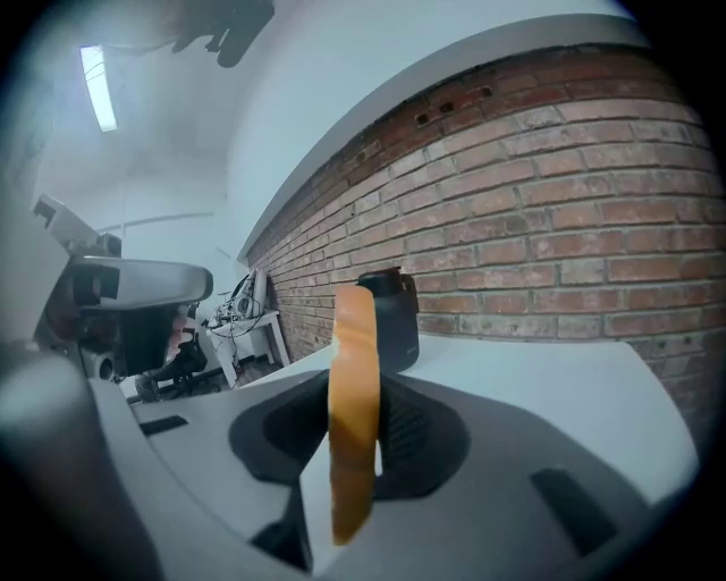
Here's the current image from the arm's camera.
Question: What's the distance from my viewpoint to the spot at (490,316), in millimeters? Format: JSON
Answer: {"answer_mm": 355}

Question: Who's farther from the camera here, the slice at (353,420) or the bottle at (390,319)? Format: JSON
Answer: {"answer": "bottle"}

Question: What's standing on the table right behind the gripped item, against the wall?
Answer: A dark jug-like container

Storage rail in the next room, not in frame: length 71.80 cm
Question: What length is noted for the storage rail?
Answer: The storage rail is noted as 71.80 cm long.

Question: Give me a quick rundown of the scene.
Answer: Wide-angle wrist view of a gripper holding a thin orange-brown piece over a white table. A dark jug-like container stands behind it, with a brick wall on the right. Other equipment and a second white table with cables are off to the left.

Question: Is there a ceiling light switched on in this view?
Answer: Yes, a long light is lit at the upper left.

